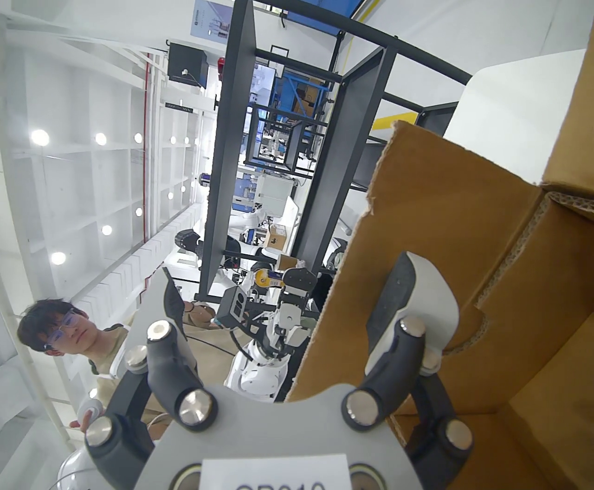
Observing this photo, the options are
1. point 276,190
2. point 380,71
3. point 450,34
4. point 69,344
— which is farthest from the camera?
point 276,190

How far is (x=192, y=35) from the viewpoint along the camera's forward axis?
9.665 ft

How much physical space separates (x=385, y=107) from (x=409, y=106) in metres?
1.329

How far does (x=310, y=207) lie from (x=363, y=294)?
80.4 centimetres

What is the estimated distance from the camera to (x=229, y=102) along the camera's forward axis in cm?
50.2

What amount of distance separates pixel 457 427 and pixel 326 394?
4.1 centimetres

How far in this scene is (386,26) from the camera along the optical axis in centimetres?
212.0

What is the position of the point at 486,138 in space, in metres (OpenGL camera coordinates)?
(0.309, 0.170, -0.330)

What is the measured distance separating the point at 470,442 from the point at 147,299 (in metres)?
0.122

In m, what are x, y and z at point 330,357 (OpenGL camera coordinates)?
(0.027, -0.077, -0.155)

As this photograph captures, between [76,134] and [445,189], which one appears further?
[76,134]

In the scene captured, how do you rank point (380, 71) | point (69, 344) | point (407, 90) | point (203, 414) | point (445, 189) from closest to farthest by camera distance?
point (203, 414), point (445, 189), point (380, 71), point (69, 344), point (407, 90)

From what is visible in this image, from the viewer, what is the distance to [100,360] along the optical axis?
30.43 inches

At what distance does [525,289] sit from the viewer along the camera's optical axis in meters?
0.150

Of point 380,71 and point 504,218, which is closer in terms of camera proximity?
point 504,218

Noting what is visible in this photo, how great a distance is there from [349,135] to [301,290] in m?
0.483

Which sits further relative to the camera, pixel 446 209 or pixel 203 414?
pixel 446 209

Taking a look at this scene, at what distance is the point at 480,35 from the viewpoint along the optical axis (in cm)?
103.6

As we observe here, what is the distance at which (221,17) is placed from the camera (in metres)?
2.846

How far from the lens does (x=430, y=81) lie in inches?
54.19

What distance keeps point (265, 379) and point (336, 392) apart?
0.427 meters

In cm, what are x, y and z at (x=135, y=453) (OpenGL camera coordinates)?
(-4.1, -5.5, -5.6)

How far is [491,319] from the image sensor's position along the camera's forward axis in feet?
0.533
